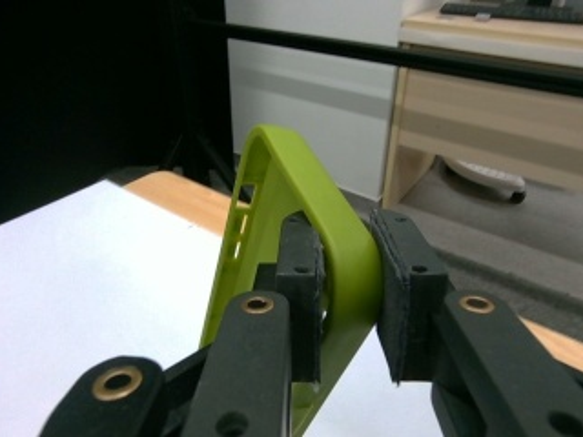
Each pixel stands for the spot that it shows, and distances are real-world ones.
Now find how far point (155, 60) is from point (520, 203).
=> About 161.7 centimeters
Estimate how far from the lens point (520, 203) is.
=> About 172.2 centimeters
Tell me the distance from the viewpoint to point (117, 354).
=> About 35.3 centimeters
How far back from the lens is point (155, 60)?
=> About 143.3 centimeters
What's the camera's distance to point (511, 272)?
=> About 136.1 centimeters
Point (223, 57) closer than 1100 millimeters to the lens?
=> No
